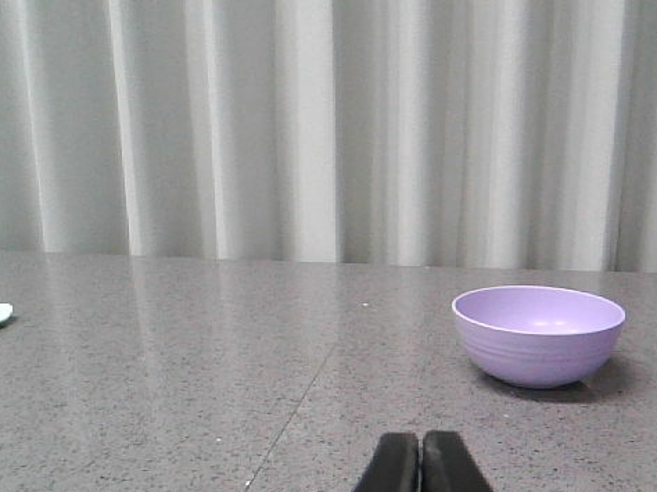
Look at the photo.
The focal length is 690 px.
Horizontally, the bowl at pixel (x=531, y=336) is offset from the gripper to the right.
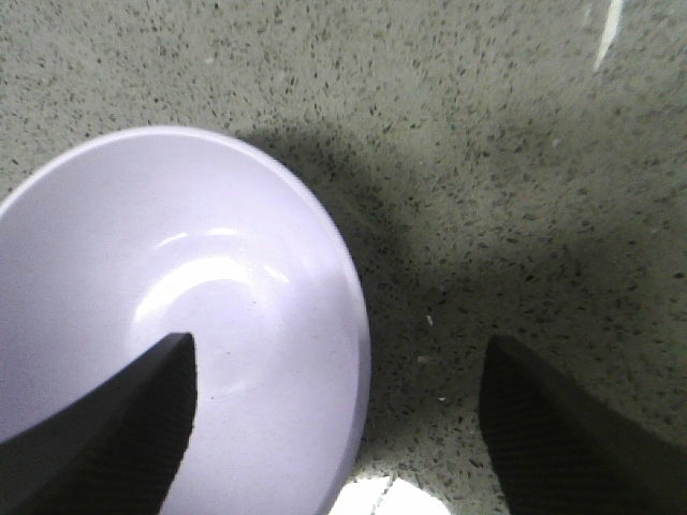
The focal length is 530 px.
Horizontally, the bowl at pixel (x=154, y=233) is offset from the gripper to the left.
